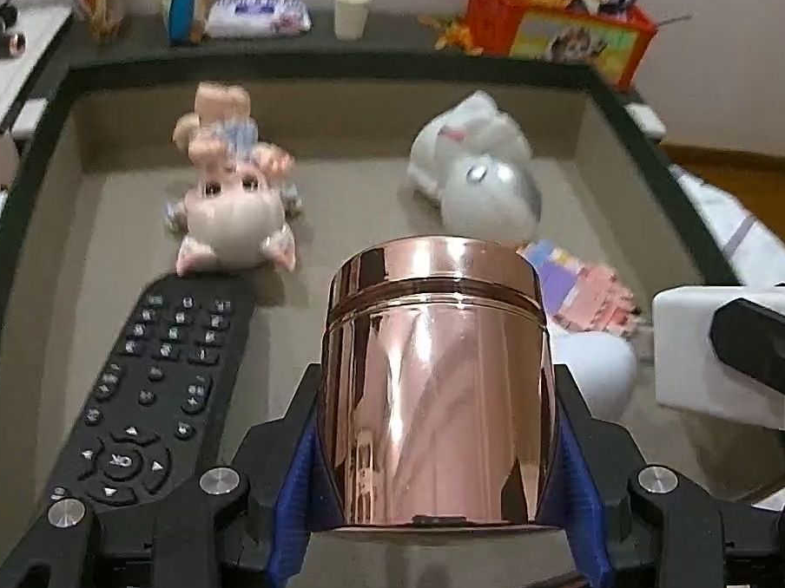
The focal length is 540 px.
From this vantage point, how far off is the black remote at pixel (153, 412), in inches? Approx. 5.2 in
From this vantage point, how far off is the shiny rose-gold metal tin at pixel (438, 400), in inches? Approx. 3.2 in
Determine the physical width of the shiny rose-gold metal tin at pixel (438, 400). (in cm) Approx. 4.2 cm
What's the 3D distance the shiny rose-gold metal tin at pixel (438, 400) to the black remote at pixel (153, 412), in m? Approx. 0.097 m
